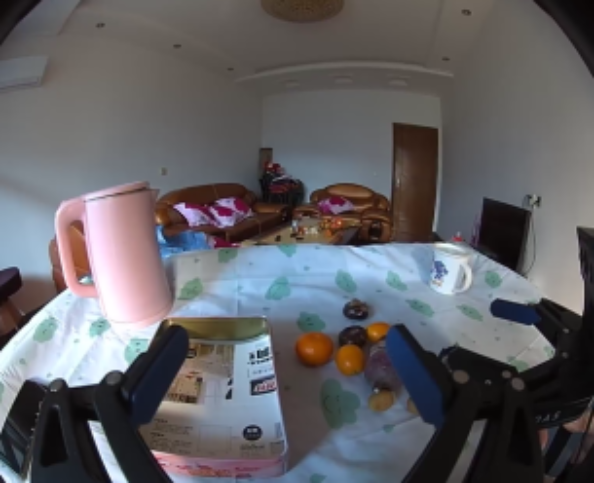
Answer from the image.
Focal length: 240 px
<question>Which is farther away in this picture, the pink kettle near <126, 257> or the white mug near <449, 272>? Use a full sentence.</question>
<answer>In terms of distance to the camera, between the pink kettle near <126, 257> and the white mug near <449, 272> the larger belongs to the white mug.</answer>
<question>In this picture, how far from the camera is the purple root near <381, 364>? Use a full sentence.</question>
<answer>The distance between the lens and the purple root near <381, 364> is 8.5in.</answer>
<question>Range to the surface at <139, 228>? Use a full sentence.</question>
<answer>The range from the camera to the surface at <139, 228> is 12.0in.</answer>
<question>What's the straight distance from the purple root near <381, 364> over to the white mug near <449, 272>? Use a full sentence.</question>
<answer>The direct distance between the purple root near <381, 364> and the white mug near <449, 272> works out to 12.9in.</answer>
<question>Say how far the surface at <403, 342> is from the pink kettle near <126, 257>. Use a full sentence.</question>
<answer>The straight-line distance between the surface at <403, 342> and the pink kettle near <126, 257> is 14.4in.</answer>
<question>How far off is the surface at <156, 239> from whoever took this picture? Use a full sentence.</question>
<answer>The surface at <156, 239> has a depth from the camera of 13.8in.</answer>
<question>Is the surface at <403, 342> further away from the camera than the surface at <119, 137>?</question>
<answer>no</answer>
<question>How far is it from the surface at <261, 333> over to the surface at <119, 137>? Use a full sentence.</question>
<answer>The estimated distance from the surface at <119, 137> to the surface at <261, 333> is 108.5in.</answer>
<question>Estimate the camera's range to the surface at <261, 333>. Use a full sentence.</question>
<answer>The range from the camera to the surface at <261, 333> is 12.1in.</answer>
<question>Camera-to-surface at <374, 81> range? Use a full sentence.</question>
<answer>The surface at <374, 81> is at a depth of 132.2in.</answer>
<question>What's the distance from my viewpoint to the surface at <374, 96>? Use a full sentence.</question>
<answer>The camera's distance to the surface at <374, 96> comes out to 147.8in.</answer>
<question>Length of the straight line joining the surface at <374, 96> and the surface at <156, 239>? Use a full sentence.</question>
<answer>The real-world distance between the surface at <374, 96> and the surface at <156, 239> is approximately 185.7in.</answer>
